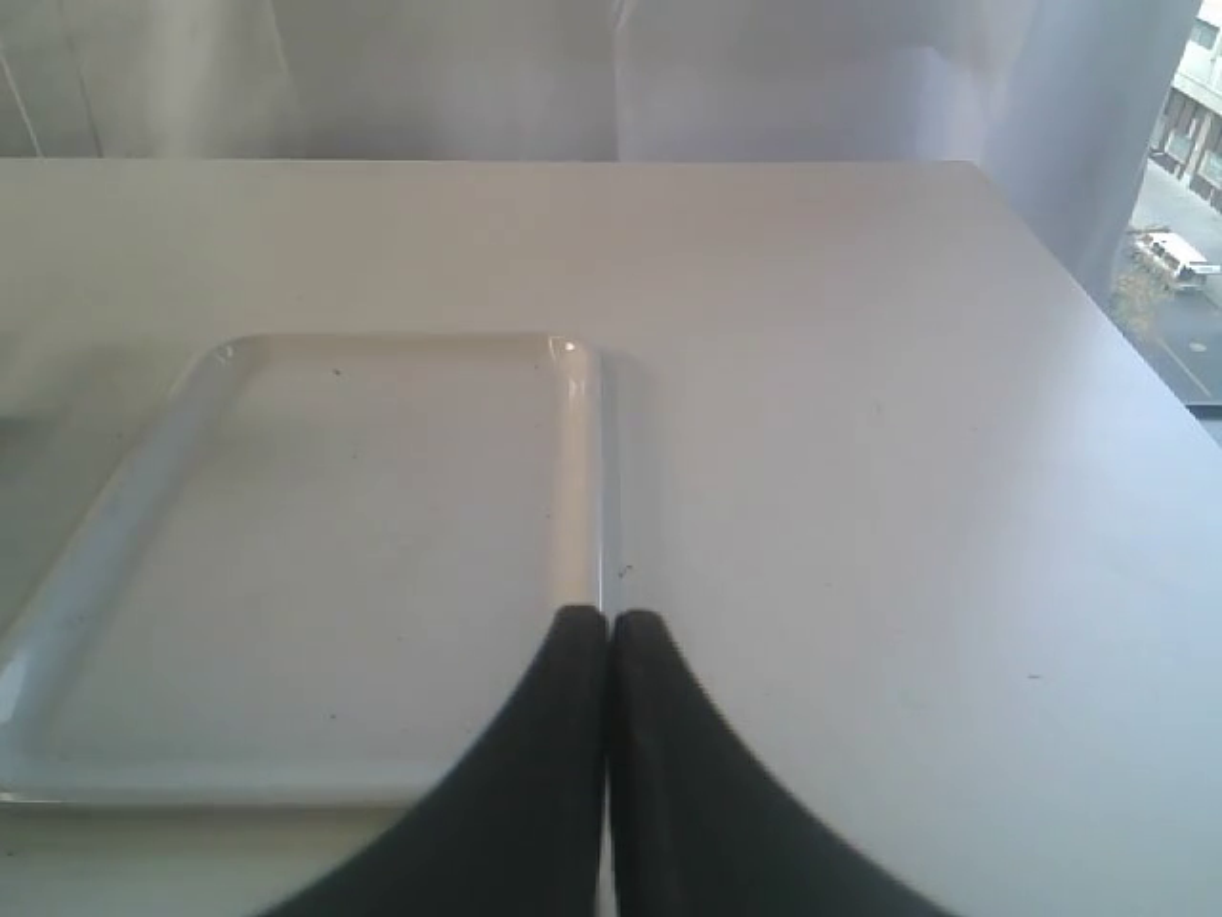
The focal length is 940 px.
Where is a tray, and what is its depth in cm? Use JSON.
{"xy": [312, 583], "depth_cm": 35.4}
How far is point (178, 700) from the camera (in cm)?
31.2
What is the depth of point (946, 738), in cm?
30.0
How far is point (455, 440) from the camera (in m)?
0.425
